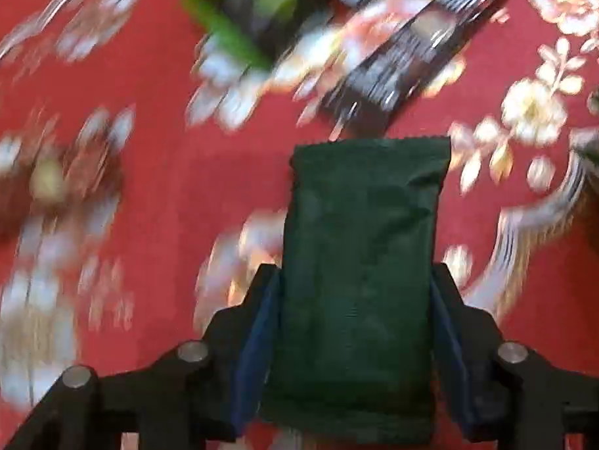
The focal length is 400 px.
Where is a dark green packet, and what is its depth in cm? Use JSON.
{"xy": [351, 360], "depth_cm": 10.0}
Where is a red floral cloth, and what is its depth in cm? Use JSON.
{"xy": [52, 31], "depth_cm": 17.4}
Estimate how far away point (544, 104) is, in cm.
15.6
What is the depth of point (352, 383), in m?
0.098
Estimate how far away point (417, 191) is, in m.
0.116
